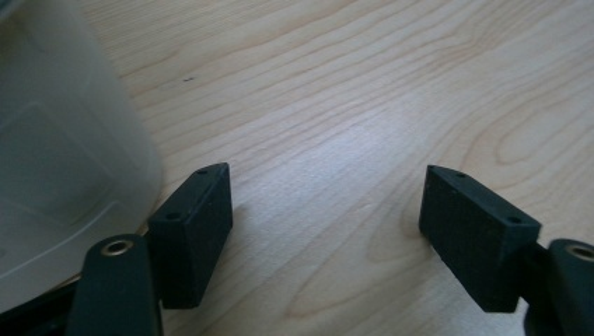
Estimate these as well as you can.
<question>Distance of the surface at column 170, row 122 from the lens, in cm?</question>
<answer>That's 12.7 centimetres.</answer>
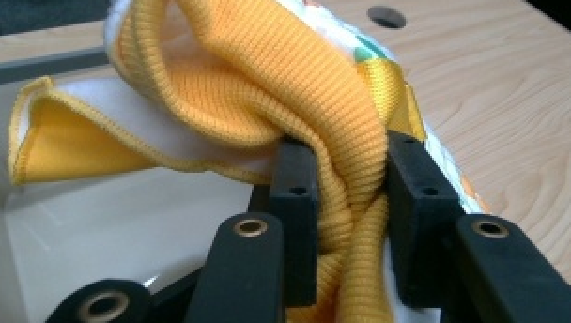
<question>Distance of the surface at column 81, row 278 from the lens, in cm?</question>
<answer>That's 24.6 centimetres.</answer>
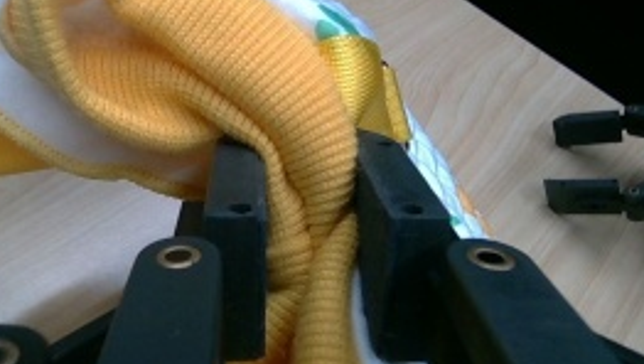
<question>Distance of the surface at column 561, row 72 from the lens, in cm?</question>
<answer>That's 47.2 centimetres.</answer>
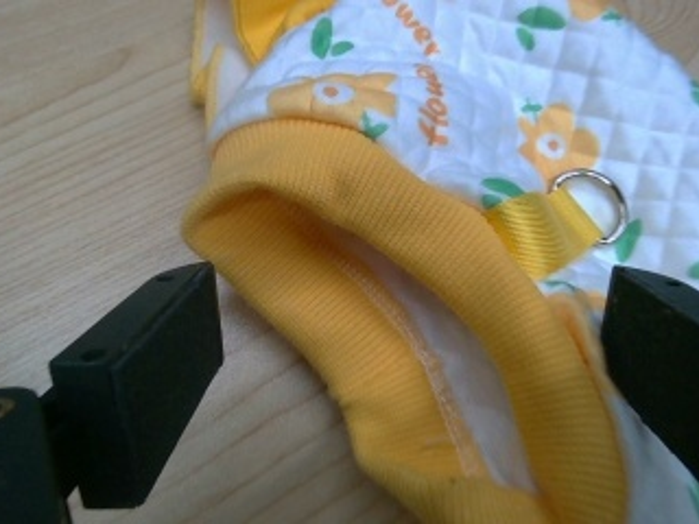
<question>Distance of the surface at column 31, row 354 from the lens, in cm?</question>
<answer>That's 12.0 centimetres.</answer>
